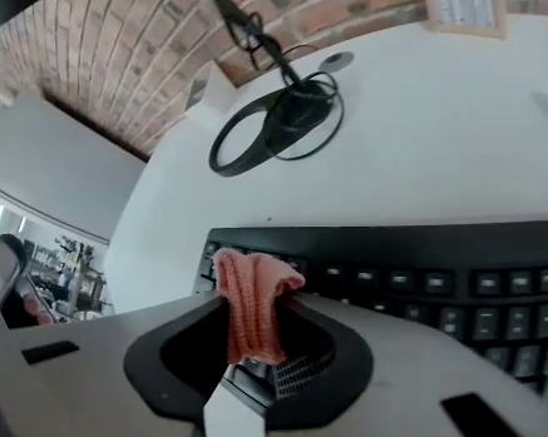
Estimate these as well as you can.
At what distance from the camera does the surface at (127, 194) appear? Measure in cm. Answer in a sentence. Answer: I'd say 83.2 centimeters.
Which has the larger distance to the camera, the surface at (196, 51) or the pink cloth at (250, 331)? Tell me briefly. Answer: the surface at (196, 51)
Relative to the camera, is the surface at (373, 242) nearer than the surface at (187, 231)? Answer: yes
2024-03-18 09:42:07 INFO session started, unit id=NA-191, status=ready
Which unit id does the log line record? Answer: NA-191
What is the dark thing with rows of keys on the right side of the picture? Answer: It's a black computer keyboard.
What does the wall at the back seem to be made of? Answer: It seems to be made of reddish-brown bricks.
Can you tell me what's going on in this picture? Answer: A gripper holds a piece of pink knitted fabric above a white desk with a black keyboard, a black stand with a ring-shaped base and cables, and a brick wall behind.
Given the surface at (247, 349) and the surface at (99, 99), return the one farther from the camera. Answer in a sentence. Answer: The more distant is the surface at (99, 99).
